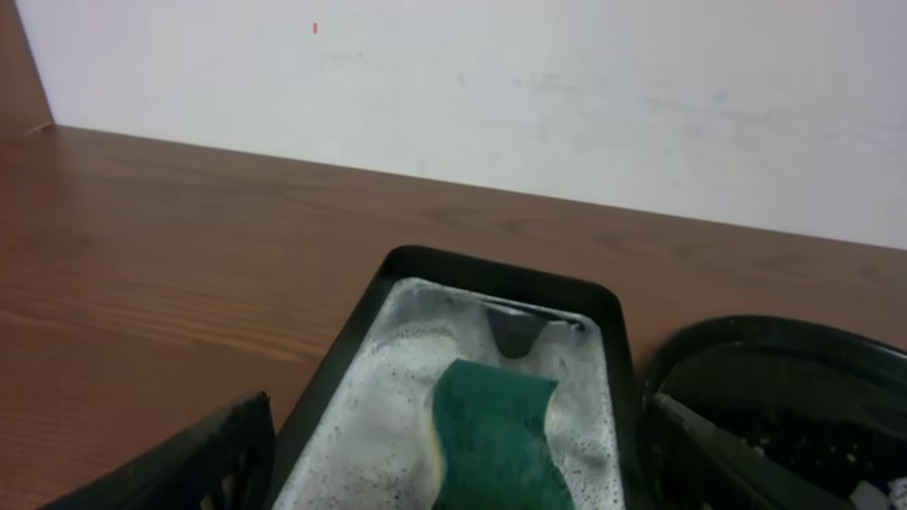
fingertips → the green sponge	17.8 cm
